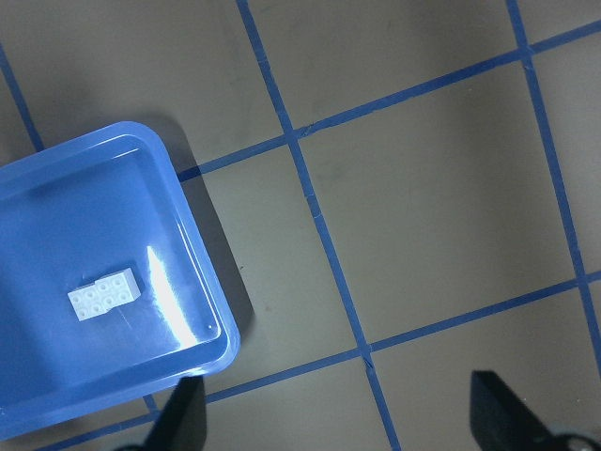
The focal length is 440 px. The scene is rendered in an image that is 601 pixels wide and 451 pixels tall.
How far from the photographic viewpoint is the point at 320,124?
43.3 centimetres

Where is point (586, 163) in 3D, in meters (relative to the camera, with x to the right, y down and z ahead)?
(0.283, -0.062, 0.433)

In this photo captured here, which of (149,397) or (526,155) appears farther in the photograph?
(149,397)

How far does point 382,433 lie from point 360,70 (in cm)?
39.1

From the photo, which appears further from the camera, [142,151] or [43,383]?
[43,383]

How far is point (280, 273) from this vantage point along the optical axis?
461mm

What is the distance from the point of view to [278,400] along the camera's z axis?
0.486m

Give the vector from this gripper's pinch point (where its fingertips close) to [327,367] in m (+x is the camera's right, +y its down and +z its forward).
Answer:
(0.015, 0.098, 0.318)

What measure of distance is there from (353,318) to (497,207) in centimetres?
18.7

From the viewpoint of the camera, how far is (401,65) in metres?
0.421

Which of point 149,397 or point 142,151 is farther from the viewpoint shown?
point 149,397

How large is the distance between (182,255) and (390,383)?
26.5 cm

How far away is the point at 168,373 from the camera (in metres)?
0.456

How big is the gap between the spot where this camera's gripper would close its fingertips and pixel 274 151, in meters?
0.311

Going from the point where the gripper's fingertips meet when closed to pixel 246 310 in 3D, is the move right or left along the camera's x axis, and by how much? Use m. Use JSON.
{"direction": "left", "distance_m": 0.072}

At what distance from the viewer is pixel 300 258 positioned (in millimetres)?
457

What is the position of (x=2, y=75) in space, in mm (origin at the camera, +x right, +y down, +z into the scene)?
(-300, -150, 433)

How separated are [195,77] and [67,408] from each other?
370 mm

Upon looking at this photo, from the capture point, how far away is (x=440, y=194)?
0.442m

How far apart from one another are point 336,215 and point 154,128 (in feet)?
0.667

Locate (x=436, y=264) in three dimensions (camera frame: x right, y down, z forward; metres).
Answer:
(0.139, 0.040, 0.455)

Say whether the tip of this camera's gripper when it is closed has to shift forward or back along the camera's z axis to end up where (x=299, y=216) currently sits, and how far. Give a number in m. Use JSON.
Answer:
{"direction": "forward", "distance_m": 0.289}

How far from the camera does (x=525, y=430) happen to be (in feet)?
0.361

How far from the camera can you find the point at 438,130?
431 mm

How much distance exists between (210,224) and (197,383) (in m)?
0.323
